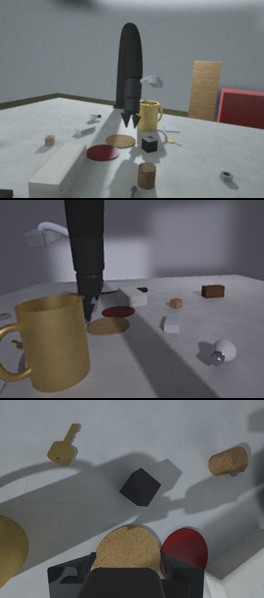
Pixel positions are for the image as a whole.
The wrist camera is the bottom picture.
Depth-wise, along the approach, the cube seen at (x=140, y=488) lies in front of the fingers by 29 mm.
For the jaws to reach the cylinder, they need to travel 158 mm to the right, 115 mm up and 85 mm forward.
In the photo, the cube seen at (x=140, y=488) is found to the right of the gripper.
Relative to the fingertips, the closer of the bolt and the coaster seen at (x=128, y=549) is the coaster.
